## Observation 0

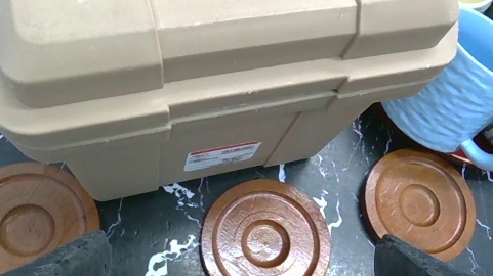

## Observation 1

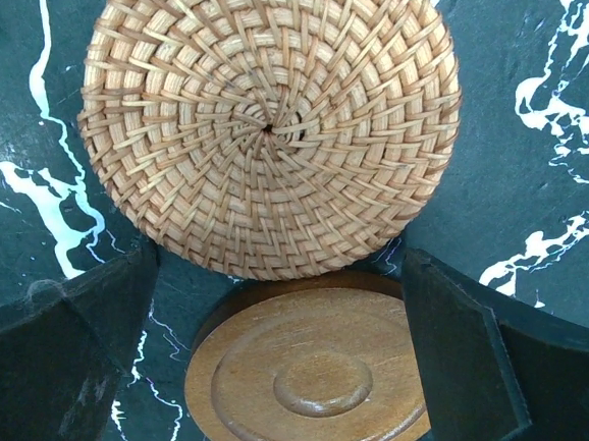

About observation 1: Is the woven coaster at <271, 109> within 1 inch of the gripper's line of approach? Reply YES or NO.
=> NO
